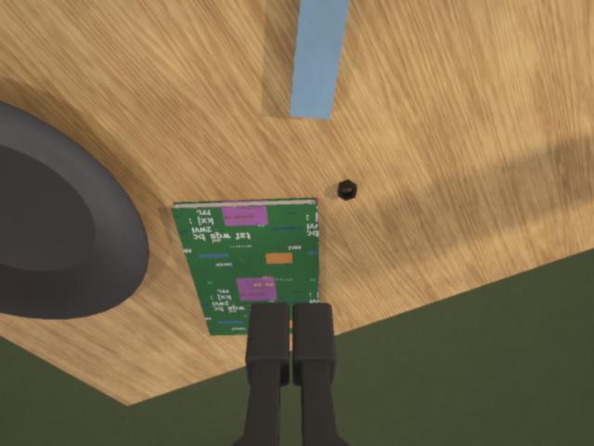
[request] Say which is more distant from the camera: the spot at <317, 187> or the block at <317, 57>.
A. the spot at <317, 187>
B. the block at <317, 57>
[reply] A. the spot at <317, 187>
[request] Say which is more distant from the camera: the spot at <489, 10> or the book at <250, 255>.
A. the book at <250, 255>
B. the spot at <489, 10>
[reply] A. the book at <250, 255>
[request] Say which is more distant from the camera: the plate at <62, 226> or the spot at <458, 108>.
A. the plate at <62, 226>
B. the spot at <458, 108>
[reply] A. the plate at <62, 226>
